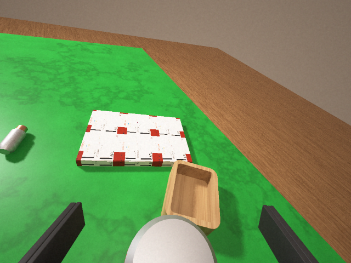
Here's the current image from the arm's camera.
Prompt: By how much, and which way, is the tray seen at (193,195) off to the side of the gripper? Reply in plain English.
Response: Lining my fingers up with the tray seen at (193,195) takes a sideways move of 3.2 cm right.

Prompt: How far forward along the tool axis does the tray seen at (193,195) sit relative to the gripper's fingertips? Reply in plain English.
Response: Measured along the approach axis, the fingertips are short of the tray seen at (193,195) by 14.5 cm.

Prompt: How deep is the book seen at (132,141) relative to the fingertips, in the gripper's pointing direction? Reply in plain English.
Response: The along-axis distance from the fingertips to the book seen at (132,141) works out to 20.7 cm.

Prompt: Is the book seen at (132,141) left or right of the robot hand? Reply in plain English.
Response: To line up with the book seen at (132,141), the gripper must shift left.

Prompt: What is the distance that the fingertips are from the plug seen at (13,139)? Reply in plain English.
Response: The Euclidean distance from the gripper fingertips to the plug seen at (13,139) is 28.5 cm.

